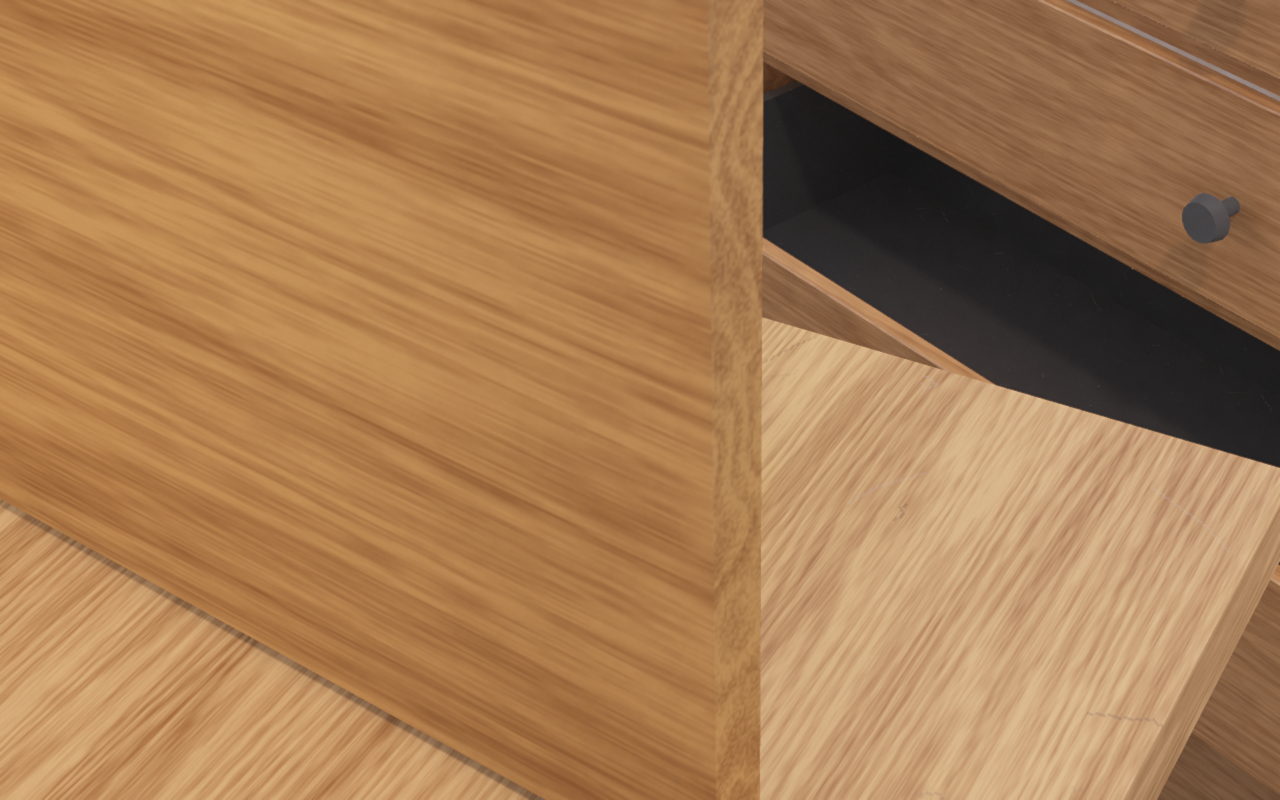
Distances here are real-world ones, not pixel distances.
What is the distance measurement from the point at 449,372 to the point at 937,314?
3.914 ft

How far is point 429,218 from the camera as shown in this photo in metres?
0.389

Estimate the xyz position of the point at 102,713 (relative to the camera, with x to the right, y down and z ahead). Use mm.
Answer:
(-112, 65, 486)

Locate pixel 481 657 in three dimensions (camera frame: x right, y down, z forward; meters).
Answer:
(-0.030, 0.049, 0.448)

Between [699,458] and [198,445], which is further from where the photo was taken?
[198,445]

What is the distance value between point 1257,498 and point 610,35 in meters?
0.251

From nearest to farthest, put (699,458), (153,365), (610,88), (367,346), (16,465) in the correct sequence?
1. (610,88)
2. (699,458)
3. (367,346)
4. (153,365)
5. (16,465)

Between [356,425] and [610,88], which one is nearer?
[610,88]

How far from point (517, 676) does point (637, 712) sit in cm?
3.0

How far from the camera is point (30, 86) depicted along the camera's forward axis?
17.49 inches

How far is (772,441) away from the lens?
554 mm

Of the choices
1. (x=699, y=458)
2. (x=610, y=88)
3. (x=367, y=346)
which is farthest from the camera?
(x=367, y=346)

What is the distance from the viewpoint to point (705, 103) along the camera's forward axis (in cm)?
33.7

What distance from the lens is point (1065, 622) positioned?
500 millimetres

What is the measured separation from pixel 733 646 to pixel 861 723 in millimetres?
80

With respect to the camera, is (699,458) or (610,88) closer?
(610,88)

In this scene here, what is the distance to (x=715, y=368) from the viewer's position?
0.366 meters

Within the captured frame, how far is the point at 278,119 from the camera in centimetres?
40.1

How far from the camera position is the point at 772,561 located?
1.703 ft

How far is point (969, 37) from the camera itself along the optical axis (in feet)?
4.574

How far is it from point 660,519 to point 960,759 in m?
0.111

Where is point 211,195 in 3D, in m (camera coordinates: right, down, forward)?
(-0.078, -0.037, 0.425)

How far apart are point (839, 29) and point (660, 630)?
1.125 meters
